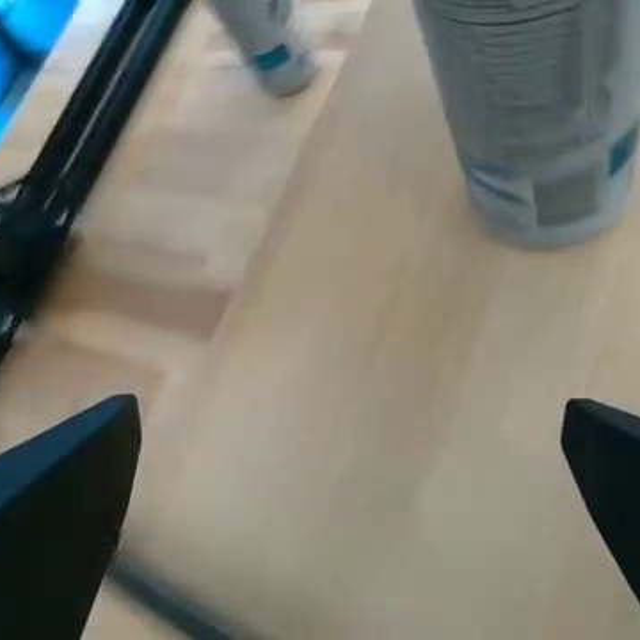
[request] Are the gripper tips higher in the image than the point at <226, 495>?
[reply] Yes.
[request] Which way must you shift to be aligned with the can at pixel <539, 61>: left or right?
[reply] Confirmed: right.
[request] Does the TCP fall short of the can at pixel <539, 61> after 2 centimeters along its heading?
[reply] yes
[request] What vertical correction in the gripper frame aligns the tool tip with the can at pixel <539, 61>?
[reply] Move 6.6 centimeters up.
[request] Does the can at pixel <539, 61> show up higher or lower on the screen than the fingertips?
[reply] The can at pixel <539, 61> is higher in the shot.
